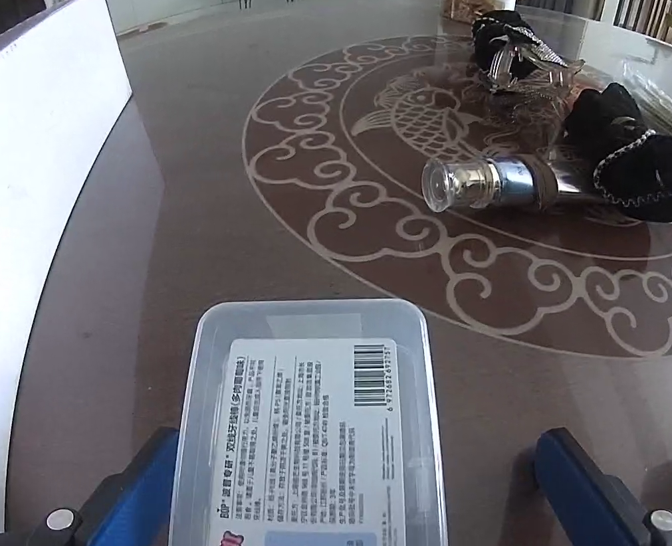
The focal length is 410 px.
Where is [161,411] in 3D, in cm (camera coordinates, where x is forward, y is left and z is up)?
(12.0, 5.8, -4.4)

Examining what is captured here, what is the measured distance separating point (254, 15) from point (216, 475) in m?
0.486

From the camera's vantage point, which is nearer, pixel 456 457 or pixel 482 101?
pixel 456 457

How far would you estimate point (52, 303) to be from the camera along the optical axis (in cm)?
15.3

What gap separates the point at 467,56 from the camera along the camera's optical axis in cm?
29.8

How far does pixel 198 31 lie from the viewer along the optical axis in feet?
1.280

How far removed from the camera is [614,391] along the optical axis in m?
0.114

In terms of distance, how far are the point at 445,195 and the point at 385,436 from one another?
9.5 centimetres

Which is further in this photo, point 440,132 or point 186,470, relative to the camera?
point 440,132

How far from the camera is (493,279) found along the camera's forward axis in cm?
14.7

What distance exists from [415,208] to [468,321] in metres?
0.059

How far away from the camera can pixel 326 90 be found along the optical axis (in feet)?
0.829

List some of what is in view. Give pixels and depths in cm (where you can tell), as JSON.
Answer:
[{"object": "clear plastic floss-pick box", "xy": [308, 486]}, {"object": "tube", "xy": [498, 182], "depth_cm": 14.8}]

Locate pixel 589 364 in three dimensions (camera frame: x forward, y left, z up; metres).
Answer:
(0.122, -0.090, -0.031)

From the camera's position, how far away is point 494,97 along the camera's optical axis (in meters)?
0.245

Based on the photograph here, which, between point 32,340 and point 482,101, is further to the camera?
point 482,101

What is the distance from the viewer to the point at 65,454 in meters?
0.110

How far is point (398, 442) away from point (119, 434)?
9.3cm
